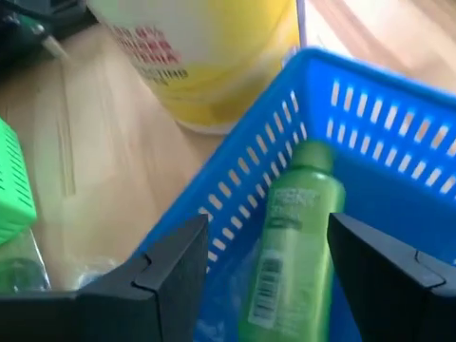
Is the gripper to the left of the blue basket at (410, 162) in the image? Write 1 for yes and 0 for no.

1

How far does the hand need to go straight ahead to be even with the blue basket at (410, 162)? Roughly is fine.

around 3 centimeters

